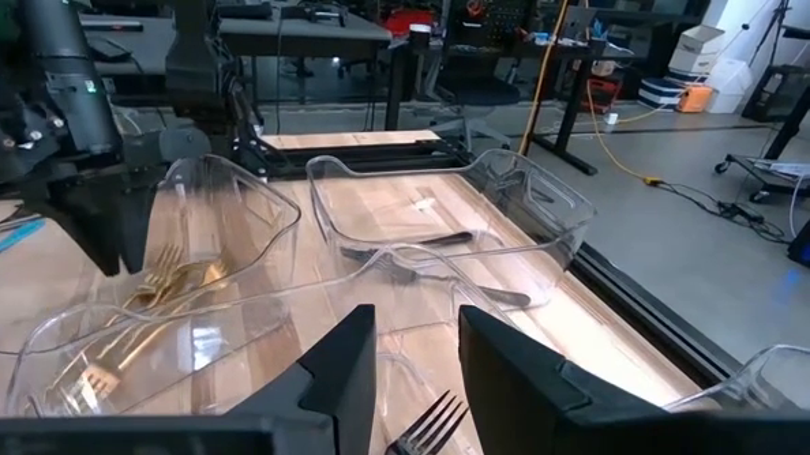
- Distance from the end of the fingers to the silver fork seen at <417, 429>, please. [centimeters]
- 23.7 centimeters
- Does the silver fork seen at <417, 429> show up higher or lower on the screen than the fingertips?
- lower
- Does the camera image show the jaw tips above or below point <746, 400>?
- above
